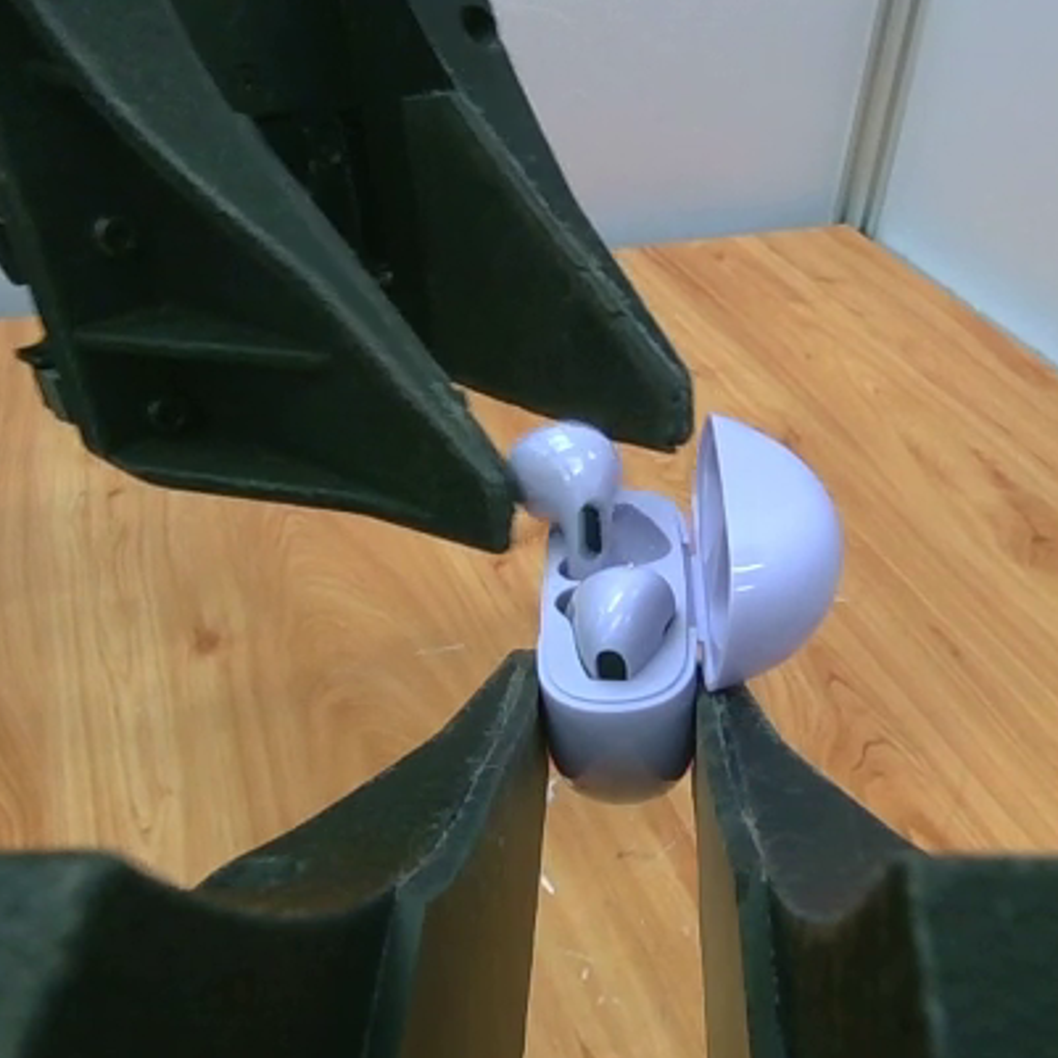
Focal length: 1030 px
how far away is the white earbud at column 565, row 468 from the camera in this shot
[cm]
13.7 cm
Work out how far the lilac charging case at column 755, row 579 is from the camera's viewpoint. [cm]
12.1 cm
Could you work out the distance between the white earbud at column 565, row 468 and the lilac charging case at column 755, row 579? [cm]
3.2 cm
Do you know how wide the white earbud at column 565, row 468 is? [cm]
1.3 cm
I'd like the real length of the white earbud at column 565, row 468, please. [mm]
18 mm
